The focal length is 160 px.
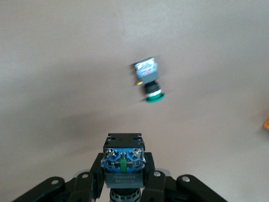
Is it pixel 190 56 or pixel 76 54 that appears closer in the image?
pixel 76 54

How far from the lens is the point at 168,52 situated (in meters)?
0.30

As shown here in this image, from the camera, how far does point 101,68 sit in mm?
298

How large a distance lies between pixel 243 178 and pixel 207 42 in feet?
1.24

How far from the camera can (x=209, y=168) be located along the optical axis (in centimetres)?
40.7

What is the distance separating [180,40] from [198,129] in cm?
19.8

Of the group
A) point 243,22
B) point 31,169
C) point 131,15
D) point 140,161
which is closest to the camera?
point 140,161

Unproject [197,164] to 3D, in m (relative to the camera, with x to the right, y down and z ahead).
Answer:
(0.153, 0.154, 0.398)

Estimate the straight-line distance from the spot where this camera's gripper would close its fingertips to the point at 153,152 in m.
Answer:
0.22

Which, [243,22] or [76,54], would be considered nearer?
[76,54]

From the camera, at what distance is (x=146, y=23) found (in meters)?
0.28

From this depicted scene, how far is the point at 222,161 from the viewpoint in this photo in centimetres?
40.6

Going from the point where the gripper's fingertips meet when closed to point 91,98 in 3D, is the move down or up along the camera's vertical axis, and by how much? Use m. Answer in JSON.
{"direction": "up", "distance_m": 0.065}

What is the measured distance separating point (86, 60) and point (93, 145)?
176 millimetres

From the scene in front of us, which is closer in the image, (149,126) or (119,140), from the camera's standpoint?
(119,140)

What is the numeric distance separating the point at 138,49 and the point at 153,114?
5.25 inches

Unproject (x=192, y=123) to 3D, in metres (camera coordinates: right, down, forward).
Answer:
(0.126, 0.048, 0.360)

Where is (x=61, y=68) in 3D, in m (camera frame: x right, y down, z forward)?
(-0.131, -0.058, 0.288)

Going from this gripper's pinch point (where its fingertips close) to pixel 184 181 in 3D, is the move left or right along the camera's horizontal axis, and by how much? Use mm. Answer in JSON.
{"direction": "right", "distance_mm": 43}

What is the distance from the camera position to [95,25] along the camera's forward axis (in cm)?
27.4

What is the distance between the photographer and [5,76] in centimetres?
27.9

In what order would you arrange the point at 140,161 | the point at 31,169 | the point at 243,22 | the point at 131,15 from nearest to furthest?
the point at 140,161
the point at 131,15
the point at 243,22
the point at 31,169

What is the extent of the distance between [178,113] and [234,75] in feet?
0.46

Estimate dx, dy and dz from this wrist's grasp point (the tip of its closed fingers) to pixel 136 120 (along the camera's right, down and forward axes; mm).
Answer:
(14, -21, 175)

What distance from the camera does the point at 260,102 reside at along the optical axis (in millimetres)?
367

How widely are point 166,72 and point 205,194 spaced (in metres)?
0.25

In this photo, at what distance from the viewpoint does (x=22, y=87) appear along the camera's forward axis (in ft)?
0.95
